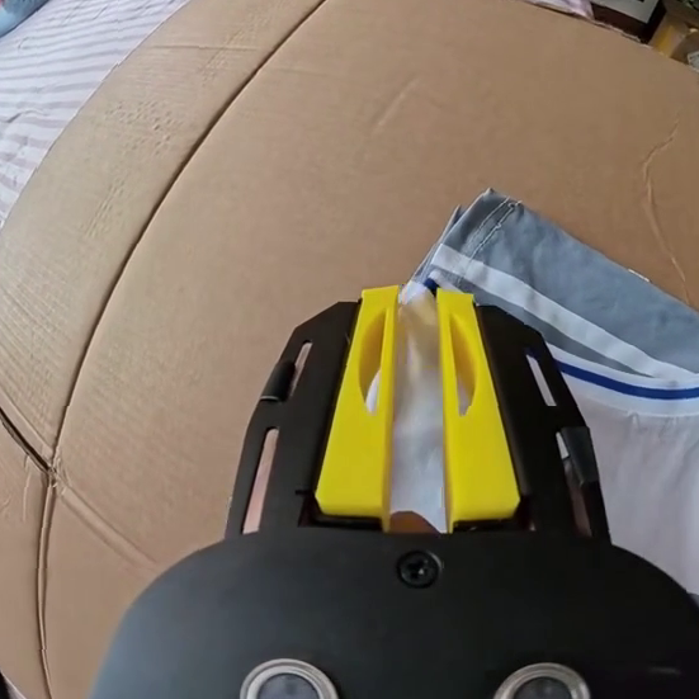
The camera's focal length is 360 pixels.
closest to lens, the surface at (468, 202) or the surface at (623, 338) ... surface at (623, 338)
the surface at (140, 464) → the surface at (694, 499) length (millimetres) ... 565
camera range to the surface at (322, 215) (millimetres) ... 358
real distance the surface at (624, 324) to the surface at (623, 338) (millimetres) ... 14
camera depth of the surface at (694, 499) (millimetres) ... 232
